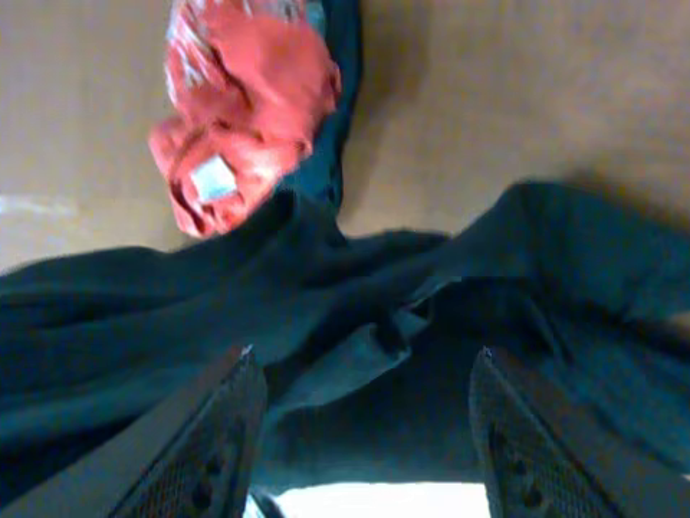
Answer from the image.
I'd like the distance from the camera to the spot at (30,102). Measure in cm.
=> 69 centimeters
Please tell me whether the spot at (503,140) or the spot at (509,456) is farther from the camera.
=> the spot at (503,140)
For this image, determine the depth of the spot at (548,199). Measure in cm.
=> 25 centimeters
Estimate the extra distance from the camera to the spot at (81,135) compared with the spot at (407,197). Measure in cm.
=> 34 centimeters
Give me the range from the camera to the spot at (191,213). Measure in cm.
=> 46 centimeters
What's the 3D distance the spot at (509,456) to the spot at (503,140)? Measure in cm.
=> 27 centimeters
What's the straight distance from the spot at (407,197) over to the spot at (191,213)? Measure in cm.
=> 22 centimeters
